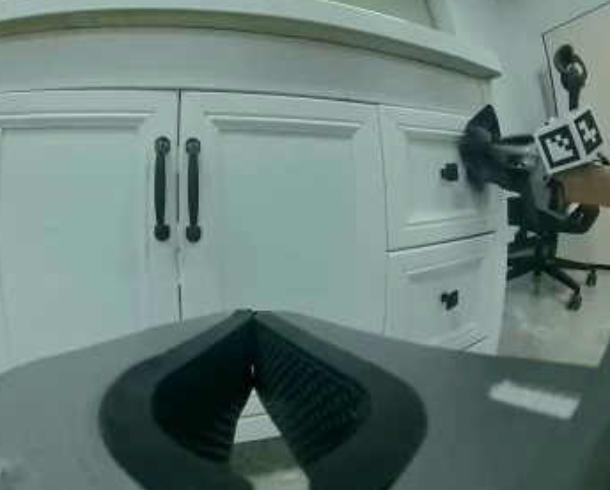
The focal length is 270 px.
Tell me how far into the scene the point at column 252, row 61 sits, measured from the camera. Reply in plain English.
Answer: It's about 286 millimetres away.
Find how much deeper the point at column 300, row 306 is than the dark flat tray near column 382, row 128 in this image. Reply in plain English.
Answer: I can't see the dark flat tray here.
